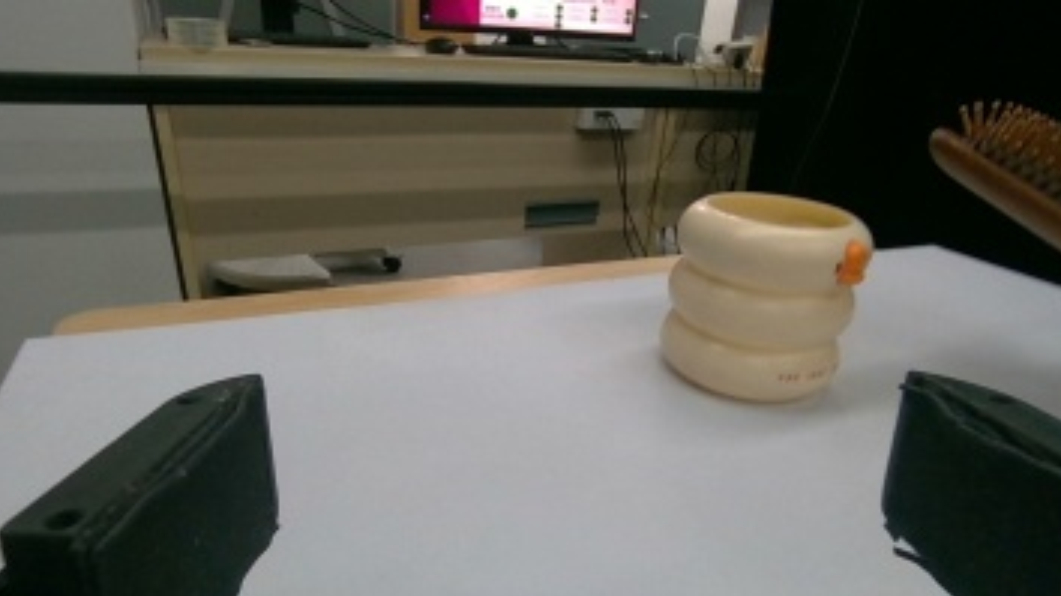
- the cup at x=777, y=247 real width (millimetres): 100
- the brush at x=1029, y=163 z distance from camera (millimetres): 324
